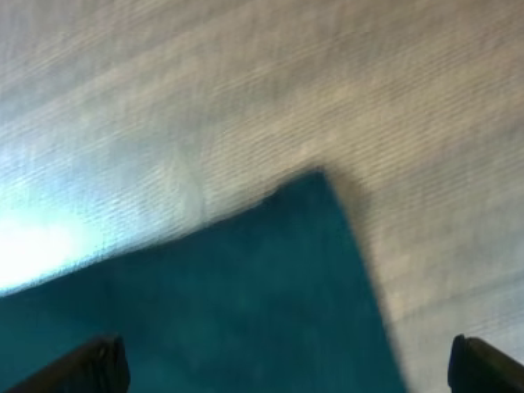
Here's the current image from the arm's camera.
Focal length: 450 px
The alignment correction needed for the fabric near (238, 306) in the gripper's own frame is 2.1 cm to the left and 5.3 cm down.
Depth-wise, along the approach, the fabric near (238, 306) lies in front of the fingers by 8.2 cm.
